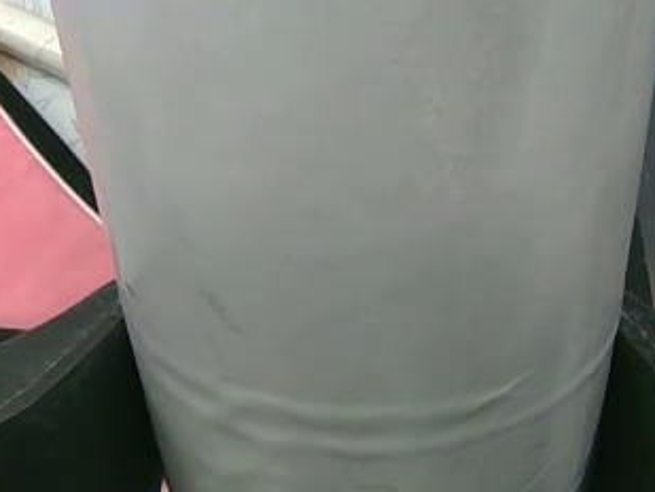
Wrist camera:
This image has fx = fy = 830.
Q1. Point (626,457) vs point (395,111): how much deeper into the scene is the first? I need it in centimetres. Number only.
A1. 3.9

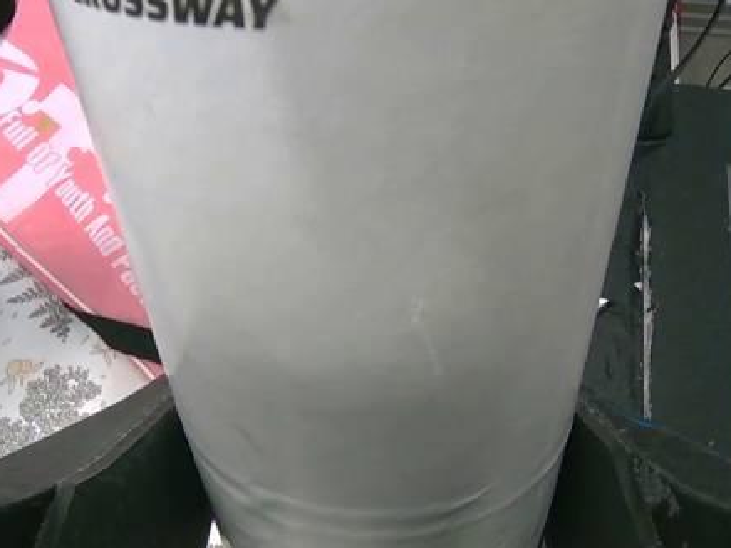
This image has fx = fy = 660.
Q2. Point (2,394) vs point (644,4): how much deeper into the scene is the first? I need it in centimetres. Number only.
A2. 35.6

